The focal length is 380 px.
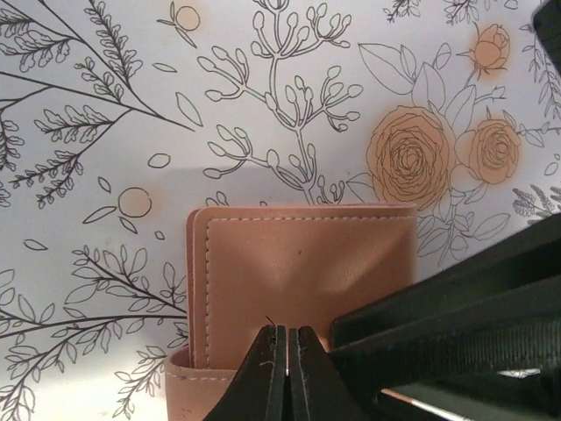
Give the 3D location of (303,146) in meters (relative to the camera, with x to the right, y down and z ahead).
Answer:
(0.008, -0.021, 0.124)

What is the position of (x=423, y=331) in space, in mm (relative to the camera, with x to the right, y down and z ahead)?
(31, 27, 83)

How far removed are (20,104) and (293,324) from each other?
94 mm

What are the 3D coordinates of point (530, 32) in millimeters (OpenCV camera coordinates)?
(102, -73, 152)

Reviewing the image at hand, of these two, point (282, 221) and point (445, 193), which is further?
point (445, 193)

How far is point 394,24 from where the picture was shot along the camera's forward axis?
0.131 m

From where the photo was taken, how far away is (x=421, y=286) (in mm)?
105

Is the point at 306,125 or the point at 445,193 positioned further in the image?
the point at 445,193

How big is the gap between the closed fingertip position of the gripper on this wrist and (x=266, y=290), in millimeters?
17

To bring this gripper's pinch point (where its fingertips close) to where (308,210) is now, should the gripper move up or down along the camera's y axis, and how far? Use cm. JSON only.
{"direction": "up", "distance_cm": 3.4}

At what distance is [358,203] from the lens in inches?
5.23

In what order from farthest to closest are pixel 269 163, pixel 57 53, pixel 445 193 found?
pixel 445 193 > pixel 269 163 > pixel 57 53

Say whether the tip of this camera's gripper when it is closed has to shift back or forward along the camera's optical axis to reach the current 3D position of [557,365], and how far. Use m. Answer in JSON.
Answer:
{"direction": "back", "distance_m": 0.028}

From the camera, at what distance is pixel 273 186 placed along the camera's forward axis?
0.400 feet

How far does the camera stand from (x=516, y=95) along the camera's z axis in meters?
0.153

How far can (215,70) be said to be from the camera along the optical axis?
0.112m

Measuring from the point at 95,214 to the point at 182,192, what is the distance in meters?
0.024

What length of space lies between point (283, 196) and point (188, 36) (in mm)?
55

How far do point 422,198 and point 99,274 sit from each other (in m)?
0.112

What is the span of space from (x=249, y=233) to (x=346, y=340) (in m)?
0.042

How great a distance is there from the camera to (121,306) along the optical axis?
11.0 centimetres

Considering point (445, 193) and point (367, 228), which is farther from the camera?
point (445, 193)

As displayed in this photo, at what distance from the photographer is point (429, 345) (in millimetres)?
80

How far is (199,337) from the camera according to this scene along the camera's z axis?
0.103 metres

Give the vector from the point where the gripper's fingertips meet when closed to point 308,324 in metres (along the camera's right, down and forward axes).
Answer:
(0.006, -0.001, 0.015)

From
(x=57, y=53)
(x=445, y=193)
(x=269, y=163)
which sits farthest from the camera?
(x=445, y=193)

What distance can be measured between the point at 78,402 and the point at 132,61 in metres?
0.098
